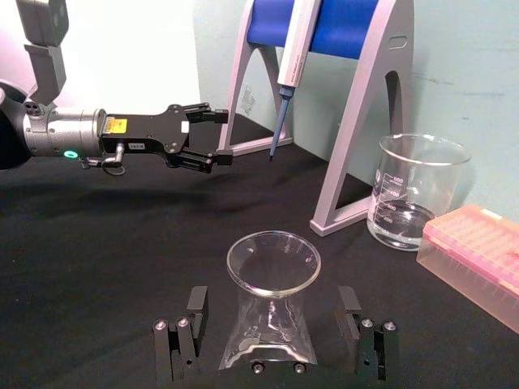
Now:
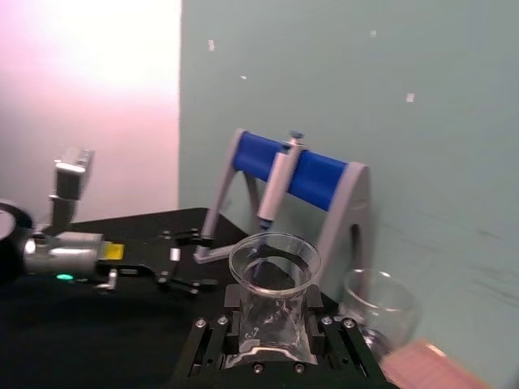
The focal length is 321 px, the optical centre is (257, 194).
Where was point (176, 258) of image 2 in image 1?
[186, 130]
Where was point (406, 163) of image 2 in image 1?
out of view
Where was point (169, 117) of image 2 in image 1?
[180, 16]
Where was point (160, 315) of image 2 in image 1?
[181, 202]
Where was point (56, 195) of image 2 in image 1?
[28, 42]
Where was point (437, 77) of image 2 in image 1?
out of view
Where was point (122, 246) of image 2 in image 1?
[126, 121]
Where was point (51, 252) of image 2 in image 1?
[49, 125]
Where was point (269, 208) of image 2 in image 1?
[289, 71]
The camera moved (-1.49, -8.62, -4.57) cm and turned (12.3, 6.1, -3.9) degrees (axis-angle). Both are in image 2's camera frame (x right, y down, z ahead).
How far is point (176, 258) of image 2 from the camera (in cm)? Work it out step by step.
Same point in image 1: (186, 130)
Lens distortion: small
Corrected for the turn = (186, 130) rotated by (-12.3, -6.1, 3.9) degrees = (153, 193)
Shift in y = 193 - 258 = -65 px
Pixels from centre = 193 - 194 = -1 px
Depth = (focal length × move down - pixels from centre × move ahead) / shift = (321 × (-8.62) - (-1) × (-4.57)) / (-65) = (-2767.02 - 4.57) / (-65) = -2771.59 / (-65) = 42.6 cm
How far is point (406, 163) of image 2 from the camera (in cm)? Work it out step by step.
Same point in image 1: out of view, so can't triangulate
Depth by eye ≈ 43.7 cm
